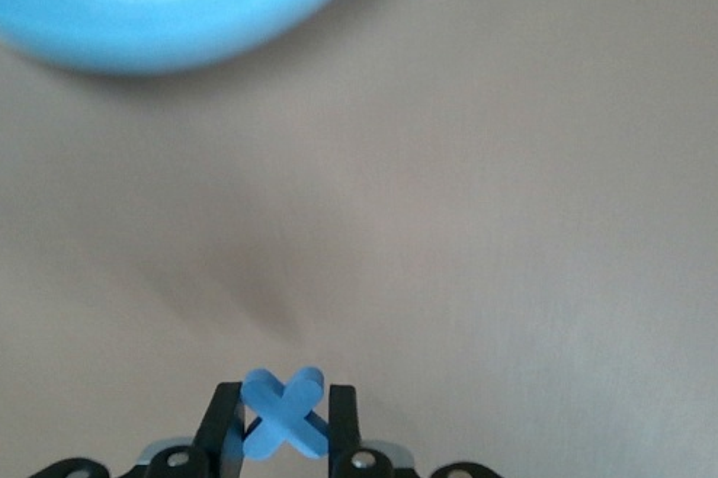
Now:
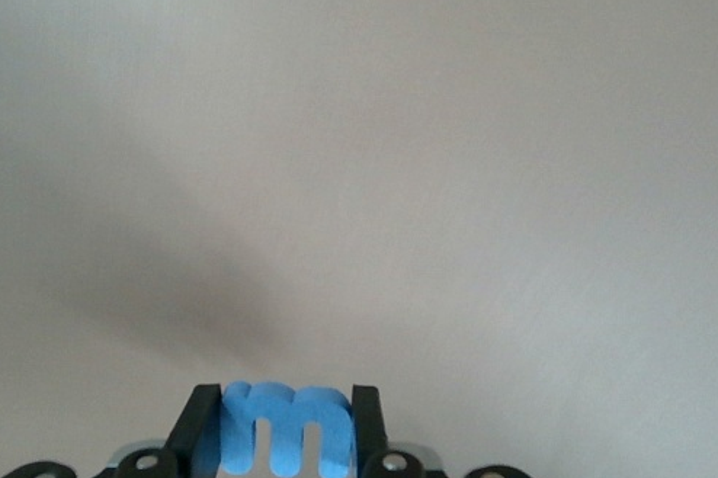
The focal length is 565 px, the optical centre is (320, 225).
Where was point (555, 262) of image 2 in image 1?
out of view
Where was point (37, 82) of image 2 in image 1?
[16, 396]
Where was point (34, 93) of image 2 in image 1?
[13, 405]
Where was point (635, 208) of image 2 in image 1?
out of view
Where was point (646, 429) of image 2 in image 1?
out of view
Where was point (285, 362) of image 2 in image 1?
out of view
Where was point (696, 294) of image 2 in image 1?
out of view
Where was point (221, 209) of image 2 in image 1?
out of view
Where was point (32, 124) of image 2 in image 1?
[8, 431]
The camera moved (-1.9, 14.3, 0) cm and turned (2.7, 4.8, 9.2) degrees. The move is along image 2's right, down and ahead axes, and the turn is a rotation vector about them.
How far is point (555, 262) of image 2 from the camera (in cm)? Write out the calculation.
Match in image 1: out of view, so can't triangulate
Depth: about 21.5 cm
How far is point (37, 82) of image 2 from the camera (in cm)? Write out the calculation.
Match in image 1: (16, 396)
Lens distortion: small
With the camera's turn undone = (16, 396) rotated by (-2.7, -4.8, -9.2) degrees = (-18, 489)
Shift in y = 489 - 82 = 407 px
Pixels from centre = 489 - 225 = 264 px
Depth = (focal length * move down - pixels from centre * move ahead) / shift = (565 * 14.3 - 264 * 0) / 407 = (8079.5 - 0) / 407 = 8079.5 / 407 = 19.9 cm
